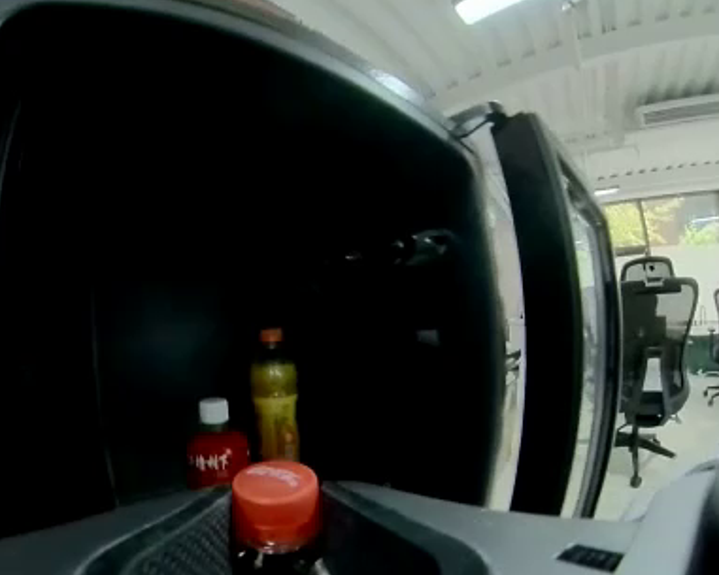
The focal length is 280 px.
1. Along the viewing direction, how far away is point [516, 259]? Round it.
25 cm
2. Estimate, in the real 3D scene, the distance from point [223, 421] to point [387, 106]. Round it.
30 cm
3. What's the distance from my viewpoint to point [467, 279]? Round it.
26 cm
4. Tell which is farther away: point [370, 95] or point [434, 149].
Point [434, 149]
5. Does point [399, 142] sit beyond the 10 cm mark from the camera?
Yes
6. Which one is closer to the lens, point [387, 106] or point [223, 421], in this image?
Point [387, 106]
7. Can you estimate how far point [434, 149] is from point [467, 279]? Round it.
11 cm
